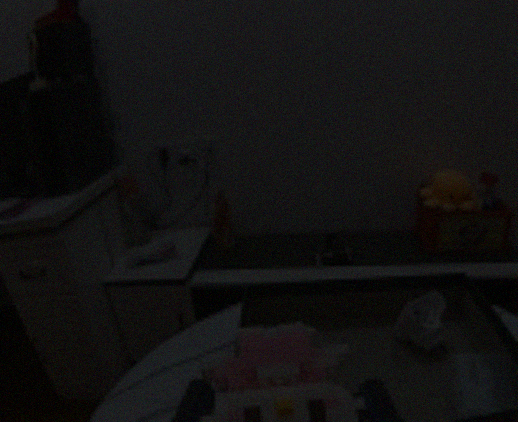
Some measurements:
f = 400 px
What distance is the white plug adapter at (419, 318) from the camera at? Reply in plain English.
The estimated depth of the white plug adapter at (419, 318) from the camera is 0.42 m.
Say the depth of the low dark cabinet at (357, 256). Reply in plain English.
The z-distance from the camera to the low dark cabinet at (357, 256) is 1.33 m.
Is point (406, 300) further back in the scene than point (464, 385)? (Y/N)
Y
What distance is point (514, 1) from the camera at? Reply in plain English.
Seen from the camera, point (514, 1) lies at a depth of 1.16 m.
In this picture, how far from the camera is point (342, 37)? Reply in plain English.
The distance between the lens and point (342, 37) is 1.31 m.
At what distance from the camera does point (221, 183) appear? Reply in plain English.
Looking through the camera, point (221, 183) is about 1.53 m away.
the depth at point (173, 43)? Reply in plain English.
Point (173, 43) is at a depth of 1.37 m.
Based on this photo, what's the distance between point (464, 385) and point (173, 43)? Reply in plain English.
Measured point to point, point (464, 385) and point (173, 43) are 1.41 m apart.
